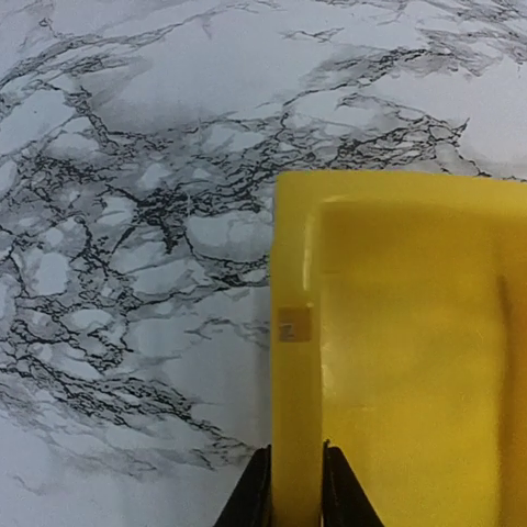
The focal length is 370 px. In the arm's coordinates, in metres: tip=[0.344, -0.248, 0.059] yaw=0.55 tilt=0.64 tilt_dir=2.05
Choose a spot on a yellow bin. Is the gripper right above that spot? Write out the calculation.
Yellow bin: at (455, 329)
Where the gripper would land: (298, 463)
Error right in the picture ~ 0.071 m
Error up in the picture ~ 0.037 m
Picture right, in the arm's axes = (cos(yaw), sin(yaw)) = (cos(0.55), sin(0.55)) = (0.853, 0.523)
Picture up, in the arm's axes = (-sin(yaw), cos(yaw)) = (-0.523, 0.853)
Move = error right * picture right + error up * picture up = 0.071 * (0.853, 0.523) + 0.037 * (-0.523, 0.853) = (0.041, 0.069) m
Target = tip + move = (0.344, -0.248) + (0.041, 0.069) = (0.385, -0.179) m
Distance to move = sqrt(0.041**2 + 0.069**2) = 0.080 m
Lined up (within 0.02 m)? 0.080 >= 0.02, so no
